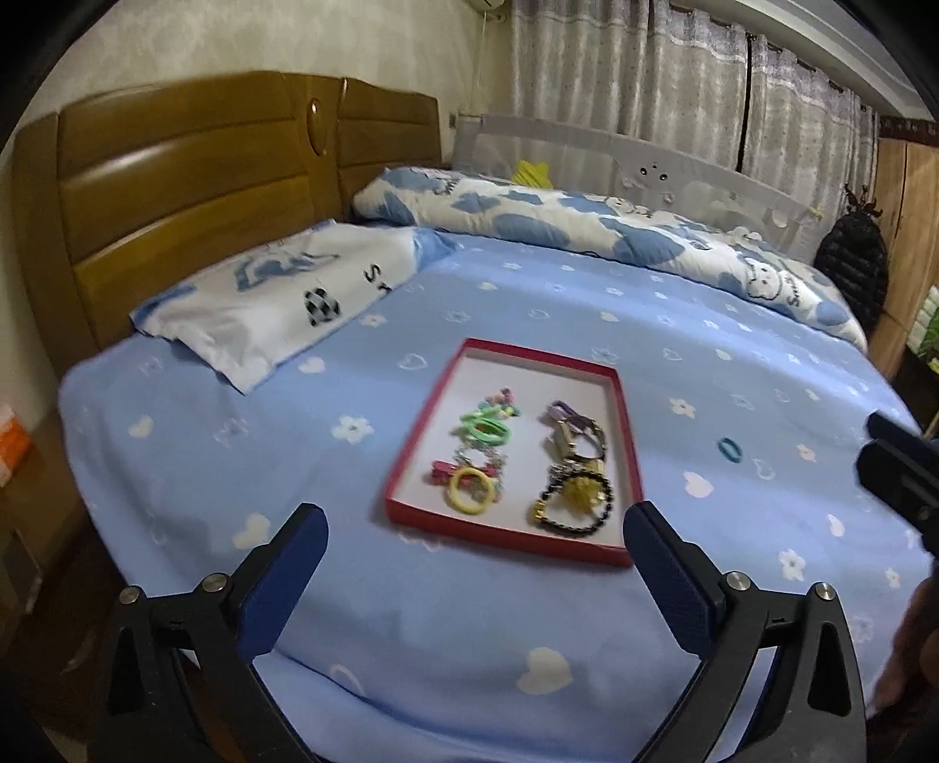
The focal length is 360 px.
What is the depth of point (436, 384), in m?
0.460
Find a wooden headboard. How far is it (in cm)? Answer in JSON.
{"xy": [203, 171], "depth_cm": 50.4}
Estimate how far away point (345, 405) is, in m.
0.408
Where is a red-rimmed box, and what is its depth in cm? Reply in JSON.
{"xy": [484, 367], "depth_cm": 49.8}
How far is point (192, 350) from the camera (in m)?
0.417
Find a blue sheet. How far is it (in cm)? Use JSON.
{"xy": [418, 647], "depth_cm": 21.1}
